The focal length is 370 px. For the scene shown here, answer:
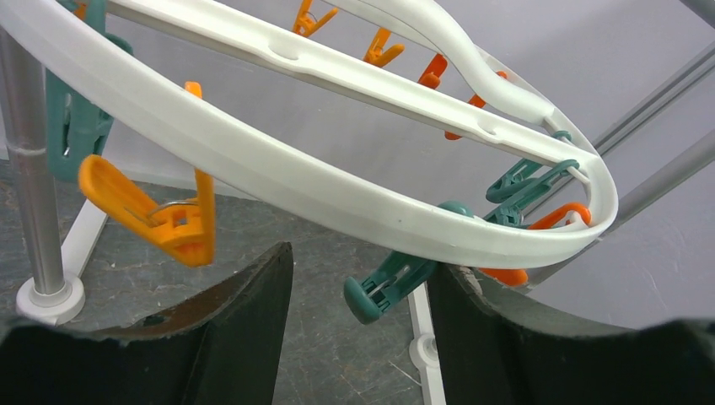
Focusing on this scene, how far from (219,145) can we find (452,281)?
71 mm

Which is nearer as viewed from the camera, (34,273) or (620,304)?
(34,273)

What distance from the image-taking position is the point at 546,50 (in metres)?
0.58

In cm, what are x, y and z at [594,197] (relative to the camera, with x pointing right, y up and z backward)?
(11.3, 0.3, -17.7)

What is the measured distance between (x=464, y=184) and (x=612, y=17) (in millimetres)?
383

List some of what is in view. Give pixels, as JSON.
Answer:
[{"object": "hanger", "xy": [253, 164]}]

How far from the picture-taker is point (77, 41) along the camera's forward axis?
3.38 inches

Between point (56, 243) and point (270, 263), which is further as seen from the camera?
point (56, 243)

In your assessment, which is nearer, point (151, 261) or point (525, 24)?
point (151, 261)

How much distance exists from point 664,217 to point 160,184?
34.77 inches

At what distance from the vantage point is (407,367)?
0.59m

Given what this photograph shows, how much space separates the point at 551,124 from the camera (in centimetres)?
24.6

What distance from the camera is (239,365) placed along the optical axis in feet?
0.27

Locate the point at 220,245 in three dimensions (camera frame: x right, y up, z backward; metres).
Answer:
(-0.224, -0.065, -0.569)

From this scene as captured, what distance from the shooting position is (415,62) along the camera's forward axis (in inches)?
21.63

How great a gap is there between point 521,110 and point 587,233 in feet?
0.42

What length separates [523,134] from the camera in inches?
7.40

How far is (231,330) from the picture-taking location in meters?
0.08
